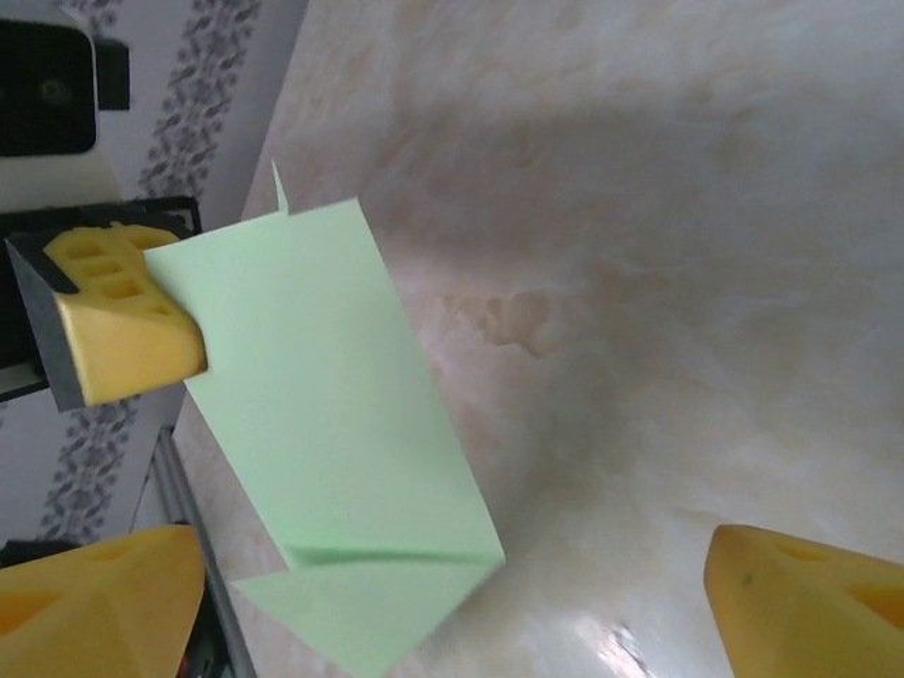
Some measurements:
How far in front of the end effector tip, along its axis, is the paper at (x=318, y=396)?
Roughly 53mm.

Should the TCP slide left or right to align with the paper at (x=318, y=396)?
From what I can see, left.

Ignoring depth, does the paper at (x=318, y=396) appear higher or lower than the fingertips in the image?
The paper at (x=318, y=396) is higher in the image.

